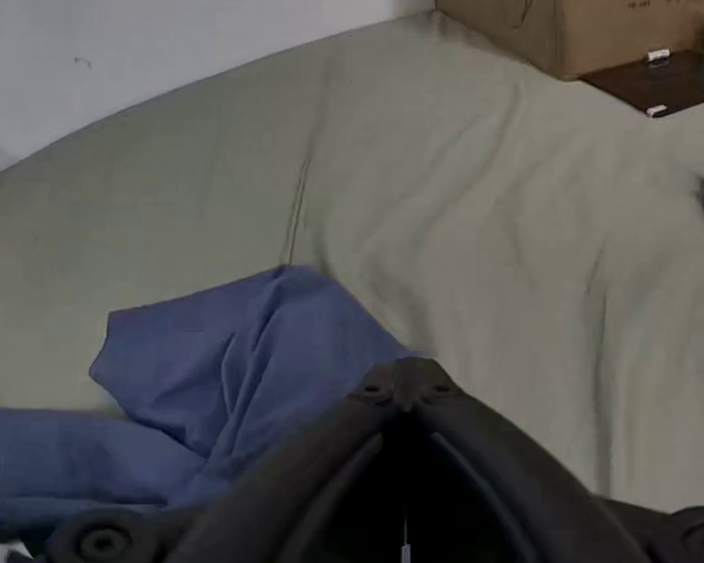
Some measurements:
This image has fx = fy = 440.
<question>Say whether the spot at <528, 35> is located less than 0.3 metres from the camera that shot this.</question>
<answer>no</answer>
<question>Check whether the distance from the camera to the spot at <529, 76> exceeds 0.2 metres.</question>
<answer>yes</answer>
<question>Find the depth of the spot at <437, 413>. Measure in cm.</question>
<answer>8.7 centimetres</answer>
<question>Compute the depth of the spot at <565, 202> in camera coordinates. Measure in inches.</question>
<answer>14.6 inches</answer>
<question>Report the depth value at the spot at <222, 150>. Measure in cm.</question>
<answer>63.3 centimetres</answer>
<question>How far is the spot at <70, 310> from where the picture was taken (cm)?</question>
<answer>45.6 centimetres</answer>
